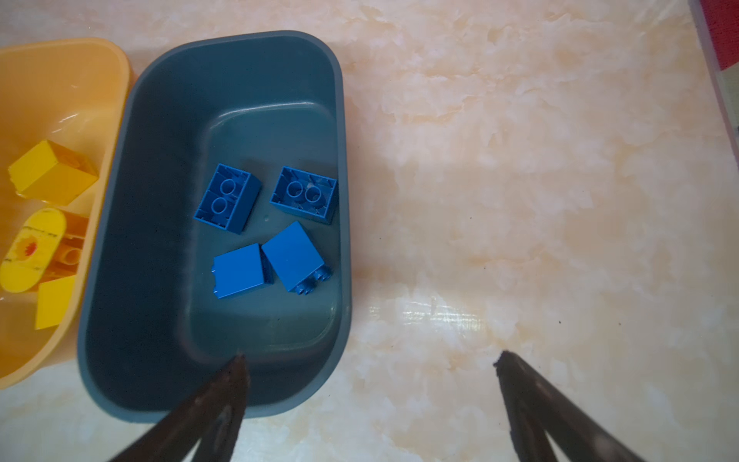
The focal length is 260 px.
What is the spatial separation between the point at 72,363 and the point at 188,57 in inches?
9.86

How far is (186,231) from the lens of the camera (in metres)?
0.226

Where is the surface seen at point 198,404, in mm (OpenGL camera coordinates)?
(-47, -46, -69)

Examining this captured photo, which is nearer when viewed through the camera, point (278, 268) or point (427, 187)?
point (278, 268)

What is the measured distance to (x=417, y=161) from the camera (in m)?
0.236

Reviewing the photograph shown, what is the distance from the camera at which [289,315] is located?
0.680 feet

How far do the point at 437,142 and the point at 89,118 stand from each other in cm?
35.9

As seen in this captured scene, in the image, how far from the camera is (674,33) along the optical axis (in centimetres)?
25.5

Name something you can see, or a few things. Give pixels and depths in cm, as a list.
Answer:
- blue legos [293,256]: 18.8 cm

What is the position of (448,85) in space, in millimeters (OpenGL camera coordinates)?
(75, 126, -255)

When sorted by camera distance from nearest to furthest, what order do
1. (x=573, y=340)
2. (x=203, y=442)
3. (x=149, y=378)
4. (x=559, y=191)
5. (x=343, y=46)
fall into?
(x=203, y=442) < (x=149, y=378) < (x=573, y=340) < (x=559, y=191) < (x=343, y=46)

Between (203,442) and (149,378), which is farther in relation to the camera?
(149,378)

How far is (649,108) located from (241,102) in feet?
1.252

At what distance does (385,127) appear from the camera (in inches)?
9.75

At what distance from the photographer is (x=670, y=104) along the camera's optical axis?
9.28 inches

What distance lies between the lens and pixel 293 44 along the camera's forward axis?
0.201 m

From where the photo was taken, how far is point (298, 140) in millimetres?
248

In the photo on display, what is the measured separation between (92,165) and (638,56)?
1.786 feet
